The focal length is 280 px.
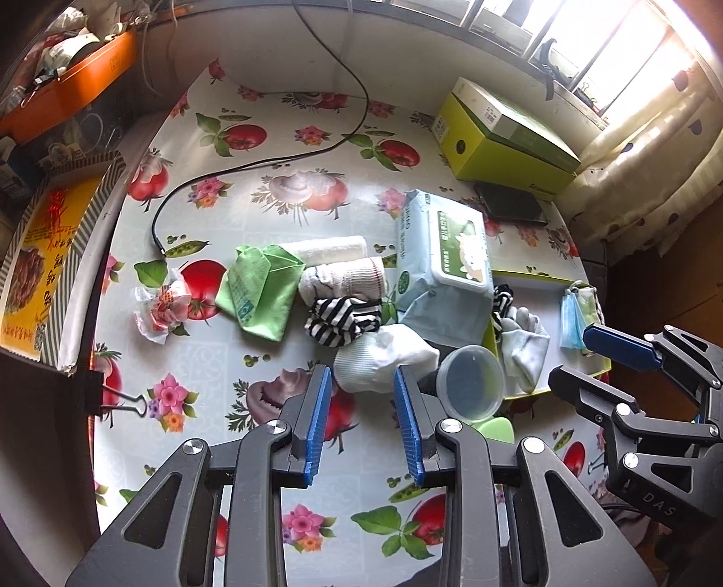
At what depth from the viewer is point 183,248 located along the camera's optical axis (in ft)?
0.87

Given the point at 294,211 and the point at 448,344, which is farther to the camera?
the point at 294,211

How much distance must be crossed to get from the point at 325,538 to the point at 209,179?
1.448 feet

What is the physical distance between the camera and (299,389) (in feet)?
0.81

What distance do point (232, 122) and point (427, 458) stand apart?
48.9 centimetres

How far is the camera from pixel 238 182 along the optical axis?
1.025 feet

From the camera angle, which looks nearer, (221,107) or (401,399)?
(401,399)

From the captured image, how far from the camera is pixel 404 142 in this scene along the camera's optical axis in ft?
1.37

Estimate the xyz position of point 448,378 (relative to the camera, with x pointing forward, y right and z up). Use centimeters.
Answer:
(22.1, 7.5, -6.3)

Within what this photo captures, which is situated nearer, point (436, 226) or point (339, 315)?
point (339, 315)

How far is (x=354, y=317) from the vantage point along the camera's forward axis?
238mm

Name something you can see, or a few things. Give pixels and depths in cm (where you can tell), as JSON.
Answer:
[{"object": "green-rimmed shallow box", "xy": [542, 282], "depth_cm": 34.6}, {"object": "green carton", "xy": [502, 136], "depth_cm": 31.9}, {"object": "striped sock", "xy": [341, 319], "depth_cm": 23.5}, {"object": "white towel roll", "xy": [326, 249], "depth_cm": 26.6}, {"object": "black cable", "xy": [304, 155]}, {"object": "clear plastic tub", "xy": [470, 384]}]

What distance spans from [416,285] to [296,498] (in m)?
0.23

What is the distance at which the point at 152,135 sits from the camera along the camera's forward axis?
324mm

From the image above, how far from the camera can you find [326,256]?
26.5 cm

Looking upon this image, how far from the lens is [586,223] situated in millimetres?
487

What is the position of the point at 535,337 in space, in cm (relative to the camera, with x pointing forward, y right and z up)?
(26.7, 19.8, -3.9)

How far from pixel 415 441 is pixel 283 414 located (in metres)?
0.04
